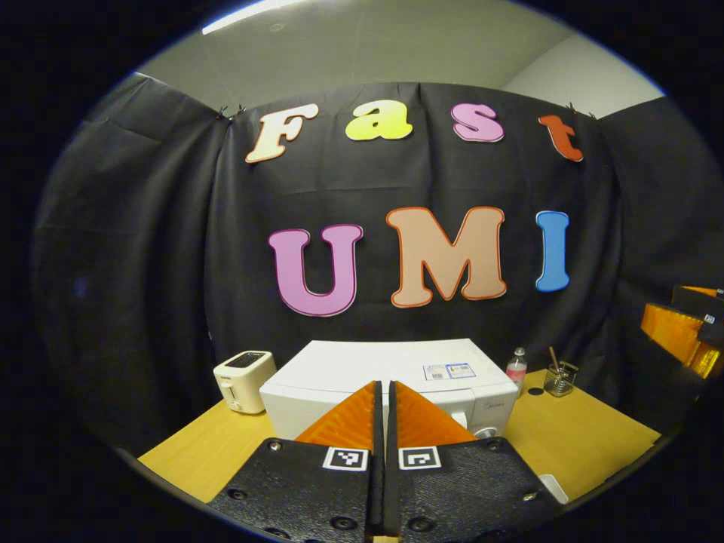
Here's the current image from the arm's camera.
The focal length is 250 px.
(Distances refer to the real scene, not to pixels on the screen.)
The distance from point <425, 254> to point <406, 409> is 602 millimeters.
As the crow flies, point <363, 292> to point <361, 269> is 78 millimeters.
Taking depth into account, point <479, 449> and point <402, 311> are 638 millimeters apart.
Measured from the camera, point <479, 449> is 55 millimeters away.
